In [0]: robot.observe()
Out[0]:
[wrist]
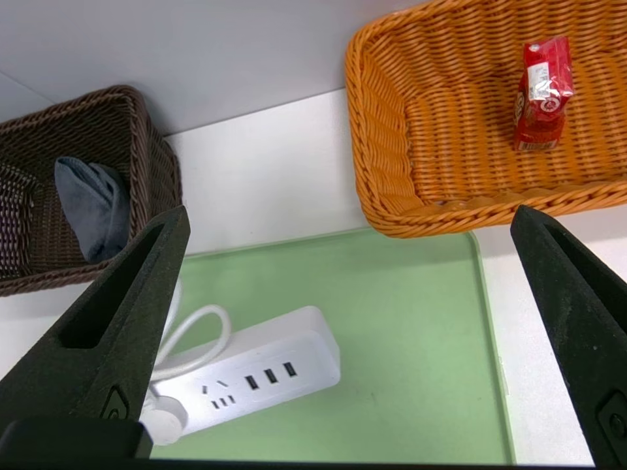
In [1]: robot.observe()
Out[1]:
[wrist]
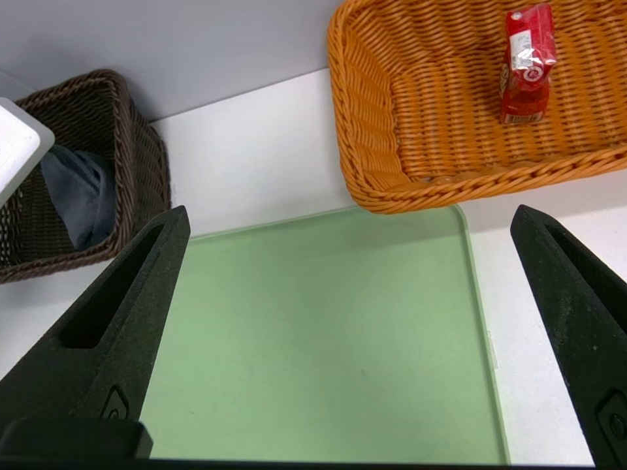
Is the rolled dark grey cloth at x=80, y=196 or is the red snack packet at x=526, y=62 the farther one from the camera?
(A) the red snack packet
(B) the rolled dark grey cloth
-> B
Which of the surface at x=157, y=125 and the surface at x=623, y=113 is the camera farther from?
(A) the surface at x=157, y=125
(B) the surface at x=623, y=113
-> A
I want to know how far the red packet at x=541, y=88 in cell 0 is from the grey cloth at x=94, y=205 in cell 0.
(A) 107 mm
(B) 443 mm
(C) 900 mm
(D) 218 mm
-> B
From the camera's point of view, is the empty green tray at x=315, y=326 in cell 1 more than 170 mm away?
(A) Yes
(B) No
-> A
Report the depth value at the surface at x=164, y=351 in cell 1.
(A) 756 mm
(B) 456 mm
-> B
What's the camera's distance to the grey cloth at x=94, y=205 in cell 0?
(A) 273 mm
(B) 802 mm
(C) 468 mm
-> C
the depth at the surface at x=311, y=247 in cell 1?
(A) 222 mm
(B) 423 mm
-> B
